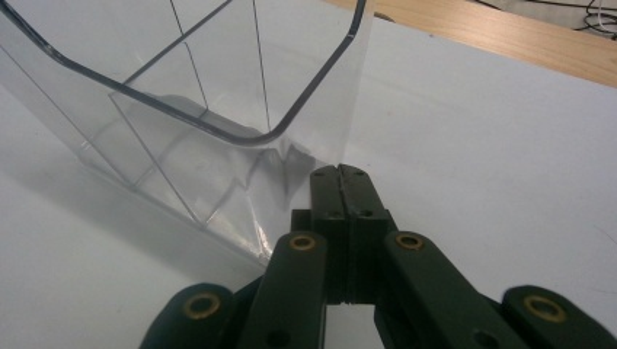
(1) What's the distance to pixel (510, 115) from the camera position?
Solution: 0.183 m
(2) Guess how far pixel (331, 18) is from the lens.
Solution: 0.234 m
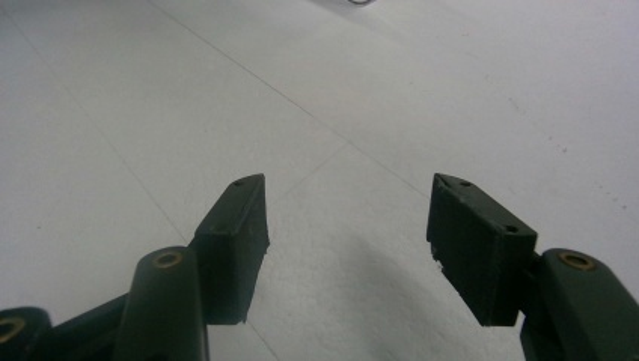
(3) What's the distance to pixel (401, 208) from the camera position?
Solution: 0.151 m
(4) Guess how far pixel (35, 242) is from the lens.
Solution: 0.150 m
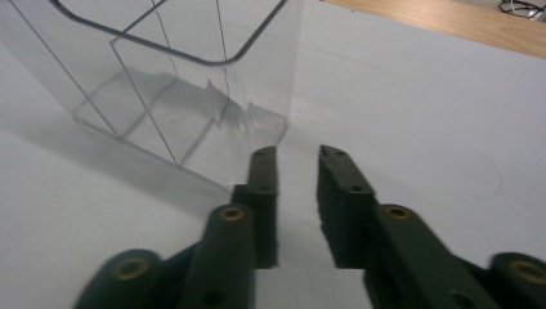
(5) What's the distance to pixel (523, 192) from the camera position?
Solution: 0.150 m
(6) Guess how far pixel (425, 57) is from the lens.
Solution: 0.209 m
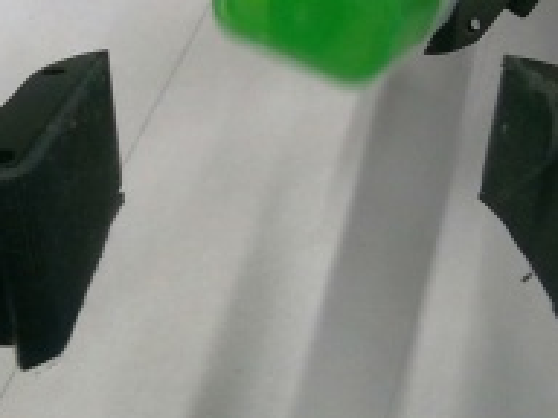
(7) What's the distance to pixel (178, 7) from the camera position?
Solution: 0.209 m
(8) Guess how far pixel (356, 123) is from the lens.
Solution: 0.194 m
